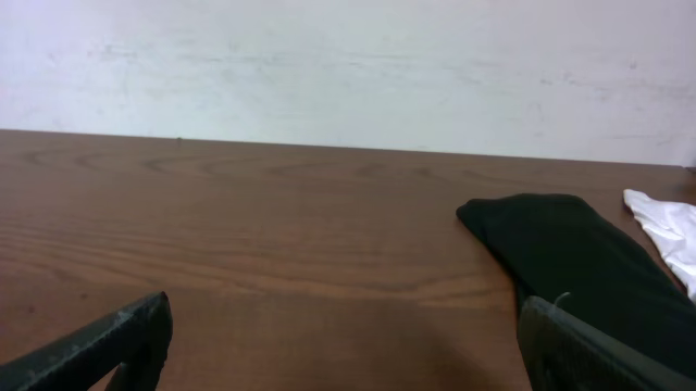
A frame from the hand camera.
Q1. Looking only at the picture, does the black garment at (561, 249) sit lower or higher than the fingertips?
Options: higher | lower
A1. higher

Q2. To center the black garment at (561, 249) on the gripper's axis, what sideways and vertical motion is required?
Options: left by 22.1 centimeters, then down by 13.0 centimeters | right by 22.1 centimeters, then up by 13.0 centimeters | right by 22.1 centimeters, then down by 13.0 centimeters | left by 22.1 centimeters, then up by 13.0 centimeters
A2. right by 22.1 centimeters, then down by 13.0 centimeters

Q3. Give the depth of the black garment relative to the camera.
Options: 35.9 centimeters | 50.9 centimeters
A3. 35.9 centimeters

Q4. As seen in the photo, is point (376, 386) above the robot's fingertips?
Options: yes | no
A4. no

